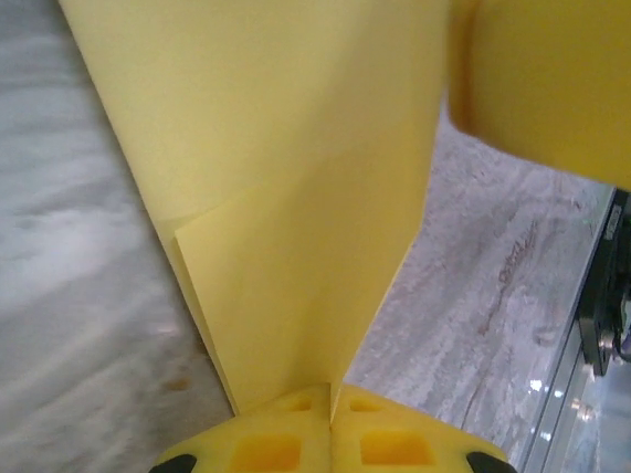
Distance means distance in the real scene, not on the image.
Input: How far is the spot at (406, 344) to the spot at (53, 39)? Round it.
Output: Roughly 11 centimetres.
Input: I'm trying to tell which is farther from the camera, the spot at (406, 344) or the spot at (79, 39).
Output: the spot at (406, 344)
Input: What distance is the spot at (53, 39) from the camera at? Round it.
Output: It's about 6 centimetres away.
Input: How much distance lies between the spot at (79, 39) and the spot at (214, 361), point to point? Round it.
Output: It's about 6 centimetres.
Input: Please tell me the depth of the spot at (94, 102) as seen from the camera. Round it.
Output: Around 7 centimetres.
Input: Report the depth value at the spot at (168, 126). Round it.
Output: Close to 7 centimetres.
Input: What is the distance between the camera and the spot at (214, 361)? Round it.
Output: Somewhere near 8 centimetres.
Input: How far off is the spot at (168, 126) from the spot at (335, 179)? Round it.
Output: Close to 4 centimetres.
